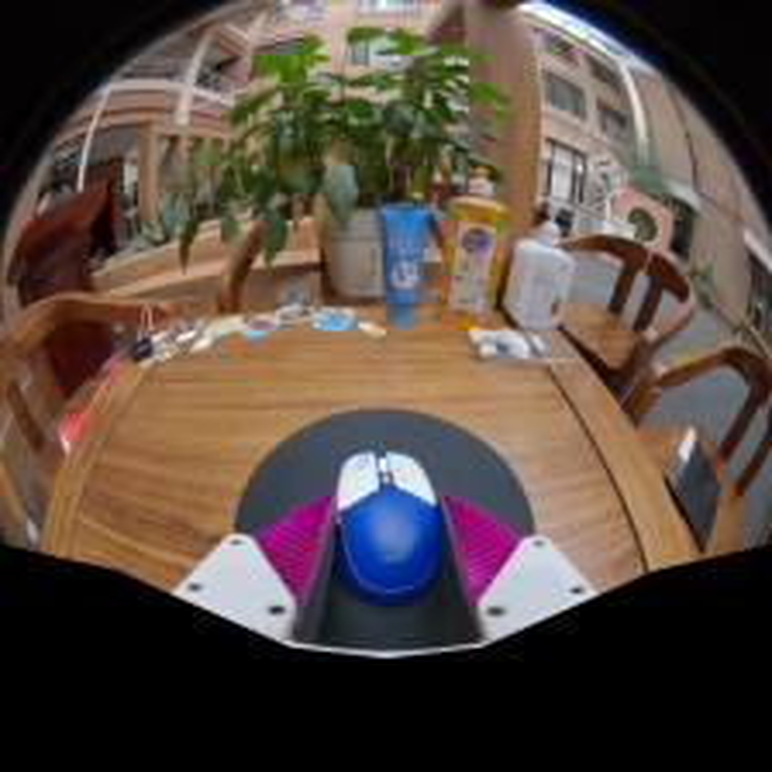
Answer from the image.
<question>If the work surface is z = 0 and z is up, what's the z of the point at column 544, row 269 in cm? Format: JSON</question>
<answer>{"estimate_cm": 9.9}</answer>
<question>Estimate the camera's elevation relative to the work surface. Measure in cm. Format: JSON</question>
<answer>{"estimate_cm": 19.5}</answer>
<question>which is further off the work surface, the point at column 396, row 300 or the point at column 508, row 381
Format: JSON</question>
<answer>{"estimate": "point at column 396, row 300"}</answer>
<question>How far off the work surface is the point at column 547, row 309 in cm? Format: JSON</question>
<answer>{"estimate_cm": 4.1}</answer>
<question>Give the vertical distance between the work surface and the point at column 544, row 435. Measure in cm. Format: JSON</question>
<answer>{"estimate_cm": 0.0}</answer>
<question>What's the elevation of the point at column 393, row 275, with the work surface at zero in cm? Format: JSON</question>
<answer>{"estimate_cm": 6.7}</answer>
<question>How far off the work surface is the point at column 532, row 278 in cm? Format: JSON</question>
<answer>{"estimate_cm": 8.2}</answer>
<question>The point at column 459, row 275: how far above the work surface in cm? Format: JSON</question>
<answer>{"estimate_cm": 7.5}</answer>
